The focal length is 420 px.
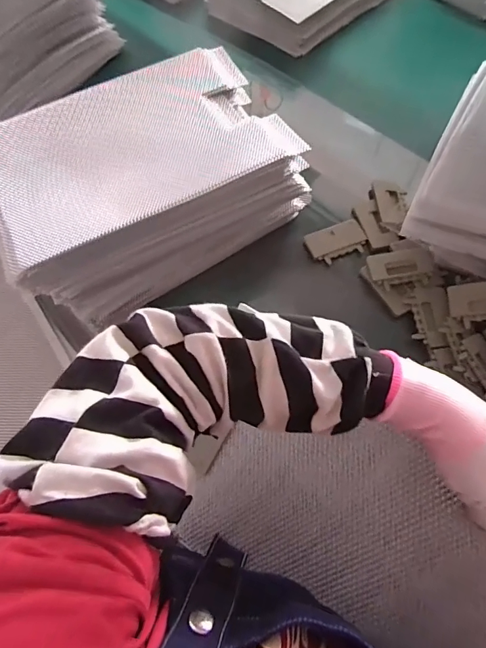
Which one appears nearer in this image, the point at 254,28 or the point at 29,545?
the point at 29,545

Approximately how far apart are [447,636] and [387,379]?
0.739 feet

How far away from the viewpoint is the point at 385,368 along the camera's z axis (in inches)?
11.10

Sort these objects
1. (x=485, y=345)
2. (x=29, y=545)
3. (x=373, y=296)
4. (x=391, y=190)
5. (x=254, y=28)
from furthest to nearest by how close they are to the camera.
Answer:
(x=254, y=28) > (x=391, y=190) > (x=373, y=296) > (x=485, y=345) > (x=29, y=545)

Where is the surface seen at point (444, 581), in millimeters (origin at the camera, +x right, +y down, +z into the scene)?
(163, 208, 338)

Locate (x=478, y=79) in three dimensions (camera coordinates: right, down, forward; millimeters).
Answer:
(361, -375, 641)

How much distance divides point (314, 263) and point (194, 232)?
0.659ft

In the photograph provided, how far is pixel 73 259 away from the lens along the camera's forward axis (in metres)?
0.468

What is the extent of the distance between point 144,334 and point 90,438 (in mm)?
70

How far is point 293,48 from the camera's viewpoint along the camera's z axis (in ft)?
2.641

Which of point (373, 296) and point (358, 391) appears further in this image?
point (373, 296)

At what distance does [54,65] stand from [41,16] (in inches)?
2.88

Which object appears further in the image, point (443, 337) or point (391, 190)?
point (391, 190)

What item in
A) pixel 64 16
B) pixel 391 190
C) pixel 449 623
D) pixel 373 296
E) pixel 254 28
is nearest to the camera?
pixel 449 623

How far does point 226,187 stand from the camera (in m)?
0.492

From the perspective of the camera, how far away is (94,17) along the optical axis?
0.779 metres

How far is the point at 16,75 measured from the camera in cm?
72.8

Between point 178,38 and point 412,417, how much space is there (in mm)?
954

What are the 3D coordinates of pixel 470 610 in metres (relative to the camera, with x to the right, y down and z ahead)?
(0.177, 0.222, 0.325)

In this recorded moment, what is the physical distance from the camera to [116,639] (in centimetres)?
17.9

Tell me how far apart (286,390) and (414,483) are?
0.170 meters

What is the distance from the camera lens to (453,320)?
20.86 inches

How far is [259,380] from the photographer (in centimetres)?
27.0
